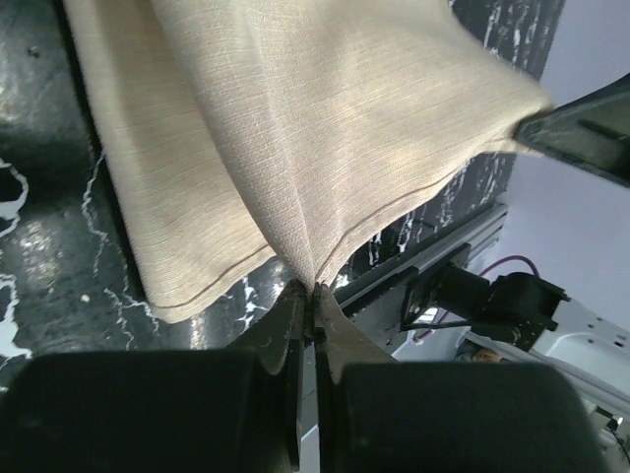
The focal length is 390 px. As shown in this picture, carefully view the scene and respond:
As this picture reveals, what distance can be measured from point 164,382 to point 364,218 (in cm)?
18.4

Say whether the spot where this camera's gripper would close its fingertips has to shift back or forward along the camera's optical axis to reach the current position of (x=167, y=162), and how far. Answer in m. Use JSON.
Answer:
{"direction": "forward", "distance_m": 0.020}

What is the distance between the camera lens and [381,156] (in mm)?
218

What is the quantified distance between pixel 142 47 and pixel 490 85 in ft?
0.639

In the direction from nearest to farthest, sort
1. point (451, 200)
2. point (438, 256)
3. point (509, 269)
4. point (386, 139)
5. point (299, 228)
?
point (299, 228)
point (386, 139)
point (451, 200)
point (438, 256)
point (509, 269)

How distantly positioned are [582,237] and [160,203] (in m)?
0.763

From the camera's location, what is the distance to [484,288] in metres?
0.502

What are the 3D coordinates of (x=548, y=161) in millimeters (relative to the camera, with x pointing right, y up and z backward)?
(420, 143, -687)

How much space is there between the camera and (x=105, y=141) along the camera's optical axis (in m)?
0.152

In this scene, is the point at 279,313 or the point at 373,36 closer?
the point at 279,313

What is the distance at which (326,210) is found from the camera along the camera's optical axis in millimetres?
189

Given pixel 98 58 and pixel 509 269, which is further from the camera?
pixel 509 269

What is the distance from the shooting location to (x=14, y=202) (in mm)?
139

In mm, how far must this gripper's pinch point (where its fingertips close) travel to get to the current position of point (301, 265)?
21

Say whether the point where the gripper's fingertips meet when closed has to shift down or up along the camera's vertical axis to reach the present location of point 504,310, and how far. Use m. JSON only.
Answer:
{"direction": "down", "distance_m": 0.067}

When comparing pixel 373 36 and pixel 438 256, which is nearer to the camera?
pixel 373 36

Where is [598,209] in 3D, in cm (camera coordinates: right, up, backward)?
(49.3, 5.4, -66.4)

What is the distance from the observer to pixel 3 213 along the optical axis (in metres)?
0.138

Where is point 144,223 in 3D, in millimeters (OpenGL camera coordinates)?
(-77, 8, -172)

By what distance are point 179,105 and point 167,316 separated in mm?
105

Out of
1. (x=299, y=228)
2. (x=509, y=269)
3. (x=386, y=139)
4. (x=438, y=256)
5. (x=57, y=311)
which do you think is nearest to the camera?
(x=299, y=228)

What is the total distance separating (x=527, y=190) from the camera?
0.727 m

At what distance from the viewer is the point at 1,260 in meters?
0.143

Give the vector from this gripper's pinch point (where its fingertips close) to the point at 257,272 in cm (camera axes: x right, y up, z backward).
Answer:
(-3.7, -0.2, -10.7)

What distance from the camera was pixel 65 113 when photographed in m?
0.142

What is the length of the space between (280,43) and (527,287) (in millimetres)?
427

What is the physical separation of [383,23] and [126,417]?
242 mm
